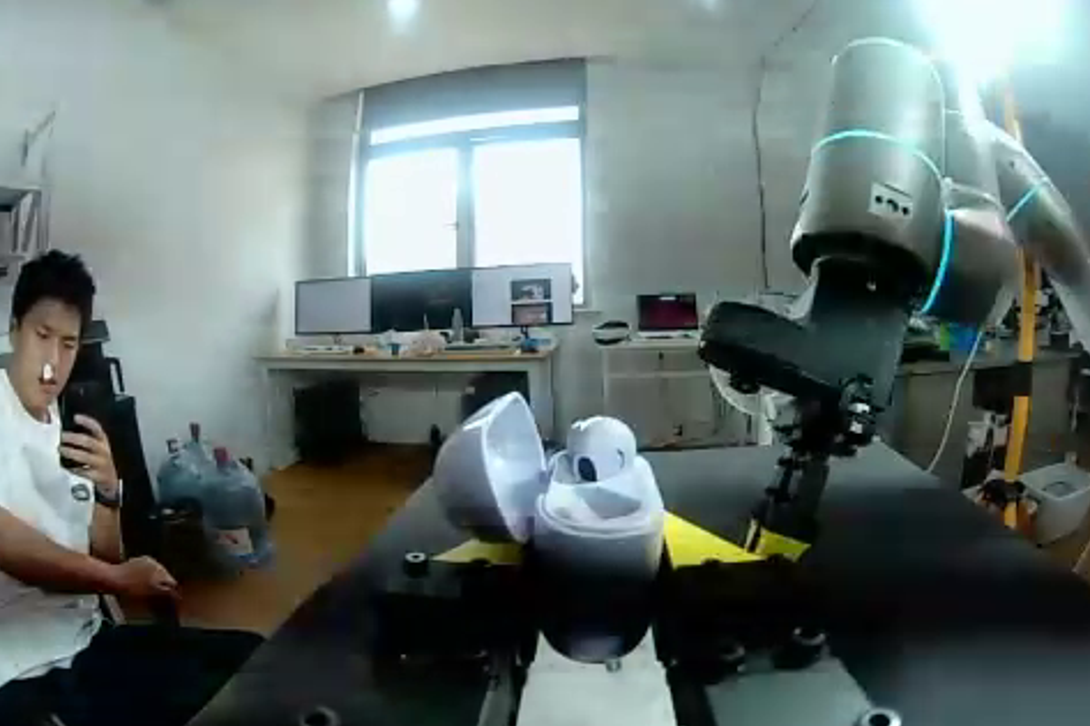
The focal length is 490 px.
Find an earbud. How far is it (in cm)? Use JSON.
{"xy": [600, 443], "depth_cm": 10.9}
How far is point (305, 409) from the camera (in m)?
2.669
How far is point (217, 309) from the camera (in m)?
2.053
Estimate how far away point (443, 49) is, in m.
2.522
